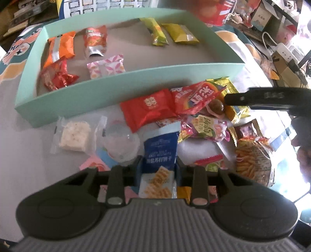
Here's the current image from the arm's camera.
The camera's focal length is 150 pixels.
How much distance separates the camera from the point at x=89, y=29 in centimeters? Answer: 25.4 centimetres.
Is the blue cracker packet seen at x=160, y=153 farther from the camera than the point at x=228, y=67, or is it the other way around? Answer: The point at x=228, y=67.
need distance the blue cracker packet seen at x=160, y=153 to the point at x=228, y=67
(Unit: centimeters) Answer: 20.0 centimetres.
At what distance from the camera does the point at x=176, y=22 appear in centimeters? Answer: 33.4 centimetres.
